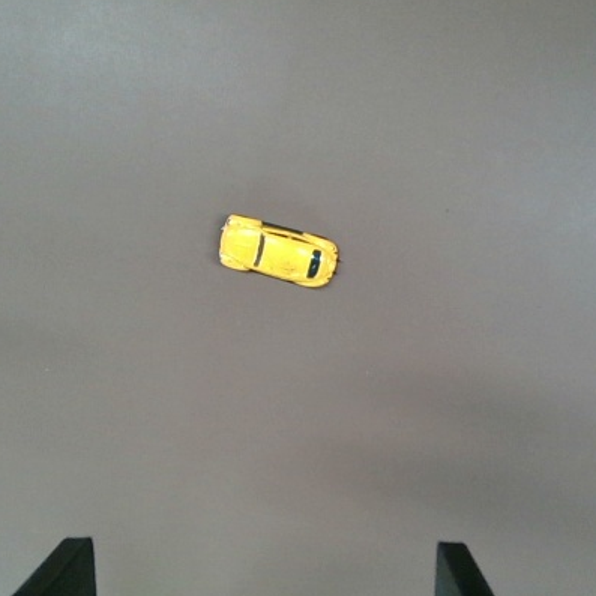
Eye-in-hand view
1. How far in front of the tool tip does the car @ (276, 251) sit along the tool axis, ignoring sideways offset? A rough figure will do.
~0.36 meters
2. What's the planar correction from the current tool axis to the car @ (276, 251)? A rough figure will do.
0.01 meters left, 0.10 meters up
